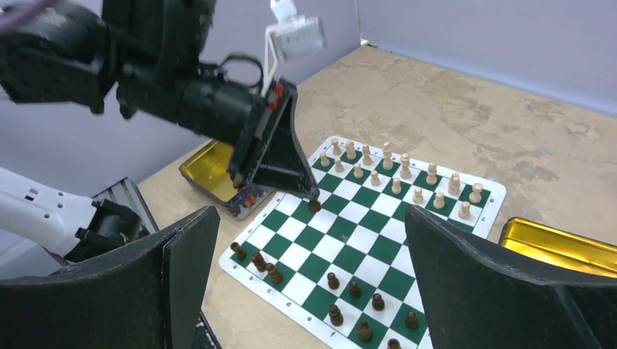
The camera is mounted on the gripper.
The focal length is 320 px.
Query: Could you check if the point at (x=29, y=235) is closer to the camera than 70 cm? True or false?
Result: true
Query: Estimate, in the real 3D scene, the distance from the point at (x=62, y=239) to the point at (x=360, y=86).
Result: 64.2 cm
Query: Which one is farther, camera-wise: the point at (x=208, y=50) or the point at (x=512, y=139)?
Result: the point at (x=208, y=50)
Query: Camera distance of the point at (x=62, y=239)?
Result: 38.0 cm
Query: How far away does the point at (x=3, y=189) sit from the point where this was shot?
Result: 35.6 cm
Query: How far into the scene is the point at (x=360, y=86), counting from the camera?
Result: 76.4 cm
Query: Could you tell me how far apart the point at (x=284, y=144) and the point at (x=208, y=50) really are?
Result: 50.0 cm
Query: Tell me the distance from the viewpoint to the point at (x=284, y=144).
Result: 30.7 cm
